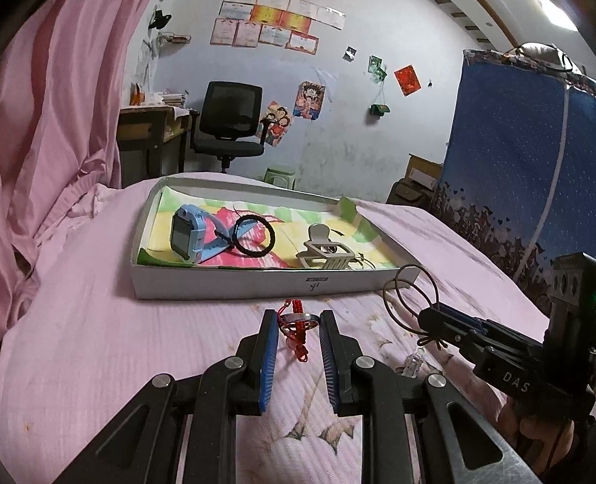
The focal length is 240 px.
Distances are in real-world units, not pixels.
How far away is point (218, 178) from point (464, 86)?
5.088 ft

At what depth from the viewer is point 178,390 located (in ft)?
0.20

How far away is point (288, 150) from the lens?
2.09 meters

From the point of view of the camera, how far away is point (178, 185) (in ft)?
1.13

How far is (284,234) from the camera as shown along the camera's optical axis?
335 mm

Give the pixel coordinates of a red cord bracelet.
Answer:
(296, 324)

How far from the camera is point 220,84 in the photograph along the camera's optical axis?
147.9 cm

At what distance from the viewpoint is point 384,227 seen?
1.661 feet

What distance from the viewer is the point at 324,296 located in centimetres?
23.6

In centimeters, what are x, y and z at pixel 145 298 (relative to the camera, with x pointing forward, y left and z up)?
(16.0, 12.2, -4.3)

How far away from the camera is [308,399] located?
0.395ft

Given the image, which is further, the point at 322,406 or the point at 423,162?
the point at 423,162

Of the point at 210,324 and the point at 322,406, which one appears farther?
the point at 210,324

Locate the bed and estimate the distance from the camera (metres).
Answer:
[107, 335], 0.117 metres

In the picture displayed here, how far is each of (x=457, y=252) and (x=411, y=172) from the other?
1.32m

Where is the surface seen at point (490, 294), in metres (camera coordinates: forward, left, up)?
(0.334, -0.359, -0.091)

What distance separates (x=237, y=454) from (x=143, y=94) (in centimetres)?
170.8

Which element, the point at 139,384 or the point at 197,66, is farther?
the point at 197,66

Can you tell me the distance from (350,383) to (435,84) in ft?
10.88
